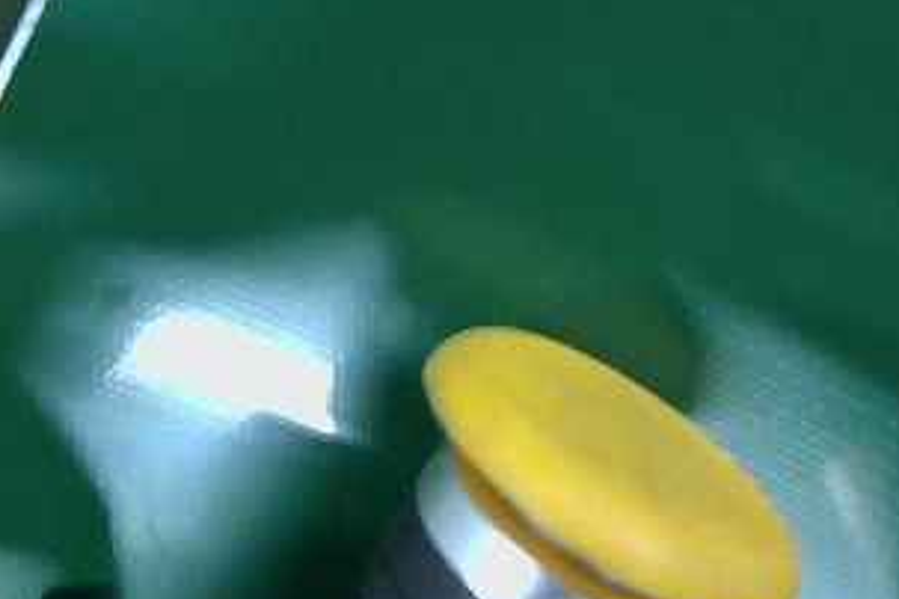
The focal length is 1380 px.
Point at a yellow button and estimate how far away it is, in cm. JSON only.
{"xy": [630, 490], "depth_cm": 12.1}
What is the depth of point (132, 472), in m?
0.141
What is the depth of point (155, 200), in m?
0.135
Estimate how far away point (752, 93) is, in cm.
13.5
